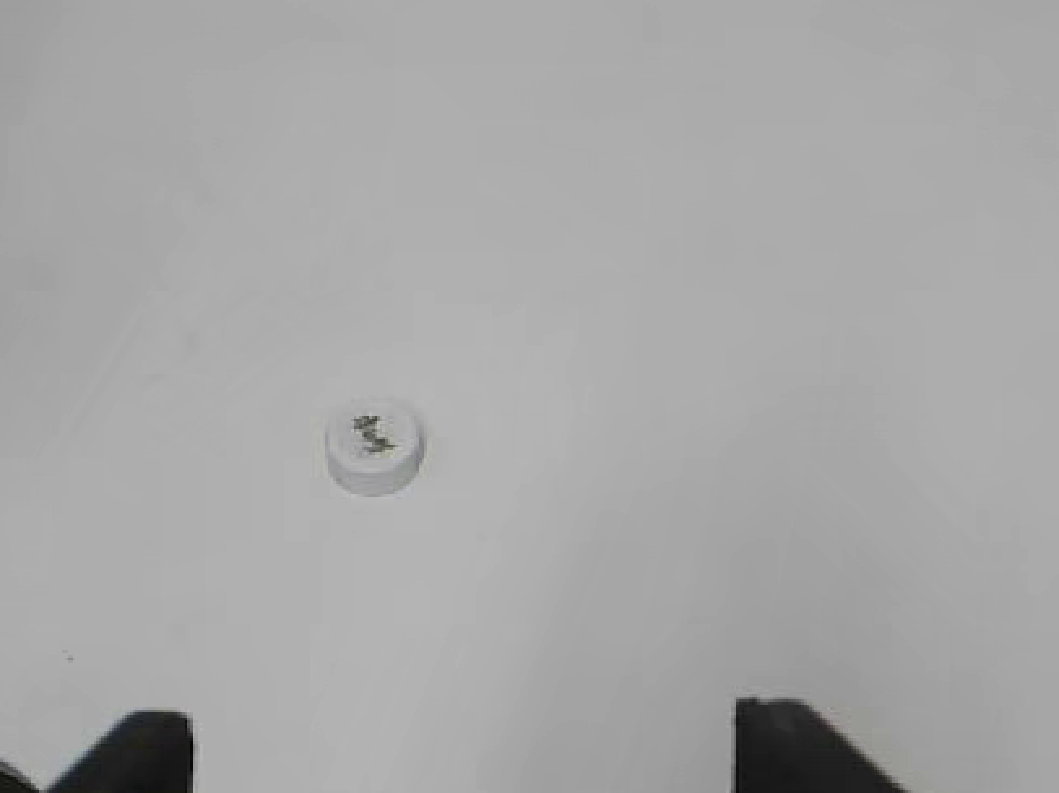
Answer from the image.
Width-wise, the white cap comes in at 3 centimetres.
